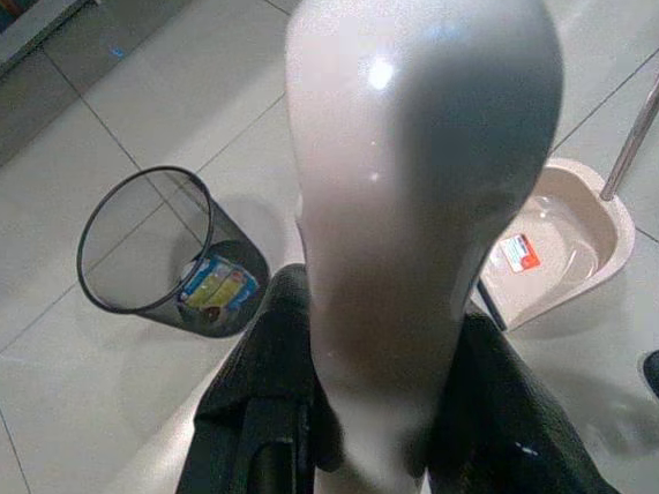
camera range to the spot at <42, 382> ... 91 cm
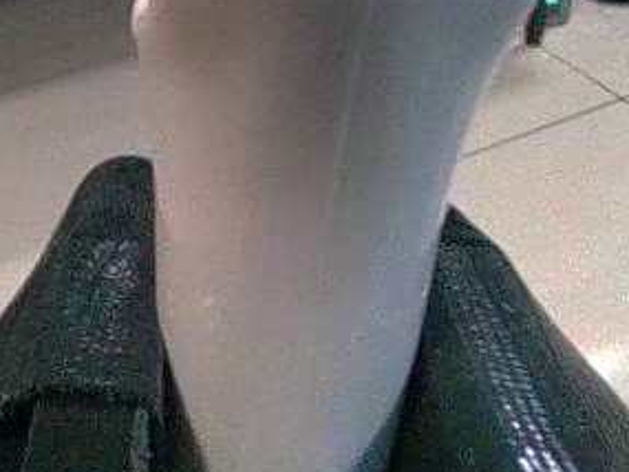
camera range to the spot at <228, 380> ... 6 cm
